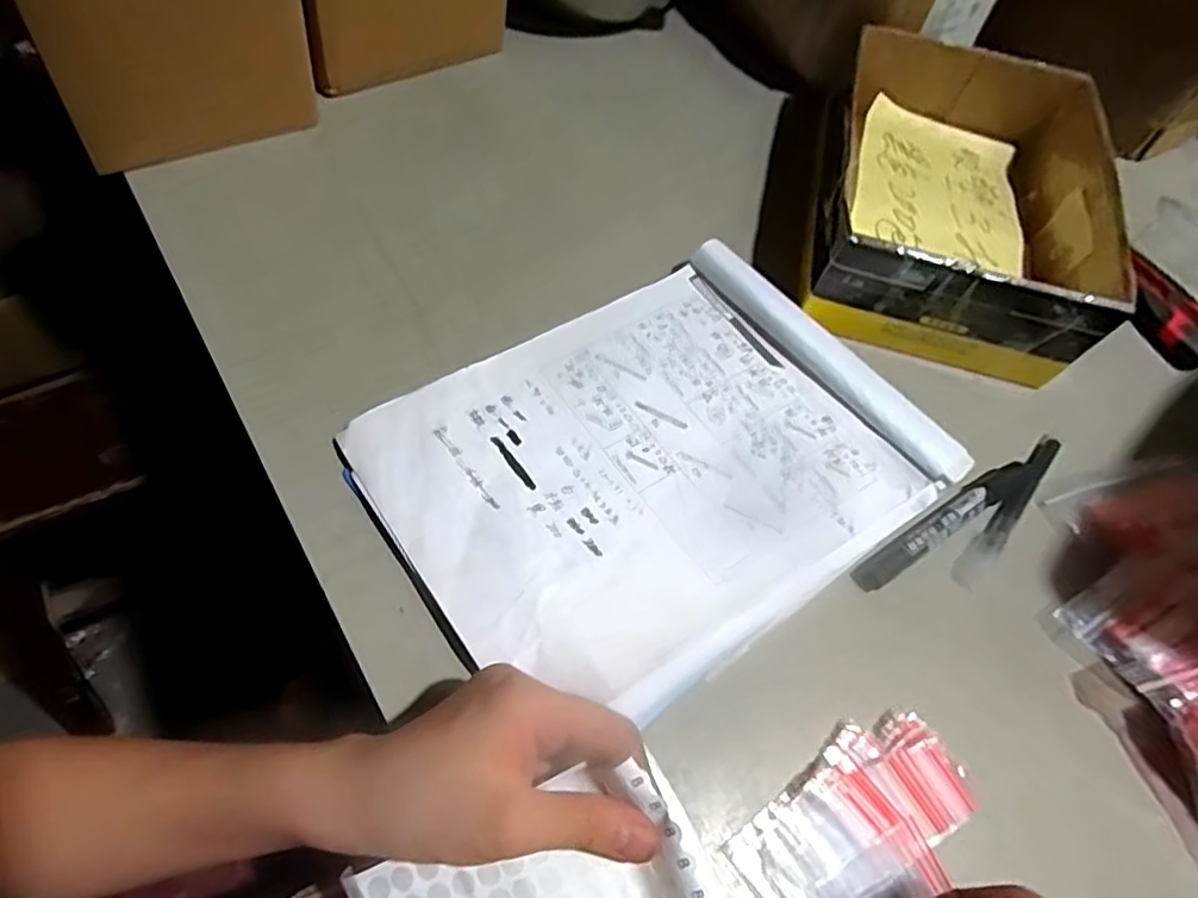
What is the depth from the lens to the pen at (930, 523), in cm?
40.7
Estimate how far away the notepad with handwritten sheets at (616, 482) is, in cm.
40.8
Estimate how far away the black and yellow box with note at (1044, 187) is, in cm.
49.0
